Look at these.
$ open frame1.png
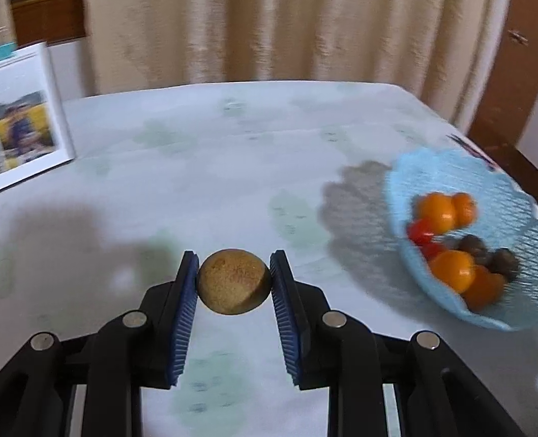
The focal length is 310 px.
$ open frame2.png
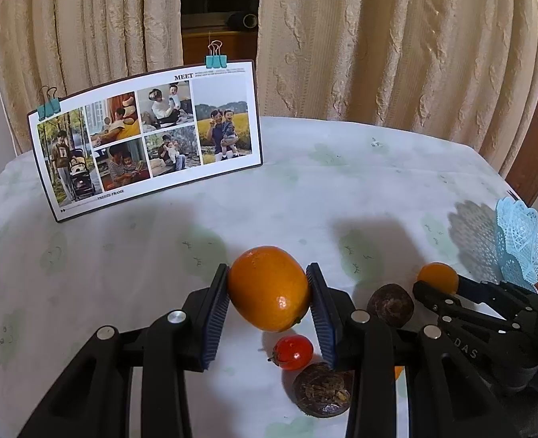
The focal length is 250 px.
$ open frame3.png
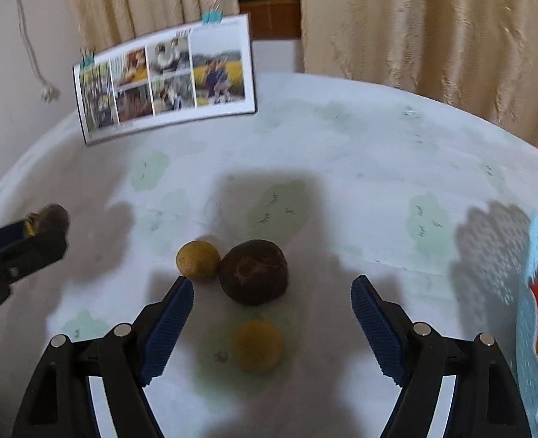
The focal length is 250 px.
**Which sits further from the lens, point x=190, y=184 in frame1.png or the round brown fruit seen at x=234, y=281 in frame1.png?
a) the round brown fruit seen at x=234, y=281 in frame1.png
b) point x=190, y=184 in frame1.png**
b

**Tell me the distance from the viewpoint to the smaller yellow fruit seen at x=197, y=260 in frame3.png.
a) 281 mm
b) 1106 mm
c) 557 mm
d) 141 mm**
d

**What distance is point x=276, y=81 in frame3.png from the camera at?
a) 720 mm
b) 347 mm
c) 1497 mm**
b

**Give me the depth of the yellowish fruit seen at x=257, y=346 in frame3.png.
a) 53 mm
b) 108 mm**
b

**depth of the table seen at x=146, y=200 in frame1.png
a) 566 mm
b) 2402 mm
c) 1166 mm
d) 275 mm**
d

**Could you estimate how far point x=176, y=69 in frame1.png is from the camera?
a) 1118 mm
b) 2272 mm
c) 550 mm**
c

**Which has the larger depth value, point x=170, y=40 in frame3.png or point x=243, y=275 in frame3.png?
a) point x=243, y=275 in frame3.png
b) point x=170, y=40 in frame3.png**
b

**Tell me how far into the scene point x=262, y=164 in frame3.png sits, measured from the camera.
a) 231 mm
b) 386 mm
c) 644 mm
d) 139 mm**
a

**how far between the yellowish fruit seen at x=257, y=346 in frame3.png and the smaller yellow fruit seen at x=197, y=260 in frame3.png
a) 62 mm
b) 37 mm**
a

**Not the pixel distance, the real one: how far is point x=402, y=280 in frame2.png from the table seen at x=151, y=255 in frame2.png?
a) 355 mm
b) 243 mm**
b

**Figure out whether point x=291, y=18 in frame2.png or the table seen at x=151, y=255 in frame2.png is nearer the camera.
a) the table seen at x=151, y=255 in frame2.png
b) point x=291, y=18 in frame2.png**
a

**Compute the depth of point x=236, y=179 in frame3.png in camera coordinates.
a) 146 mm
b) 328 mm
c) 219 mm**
c

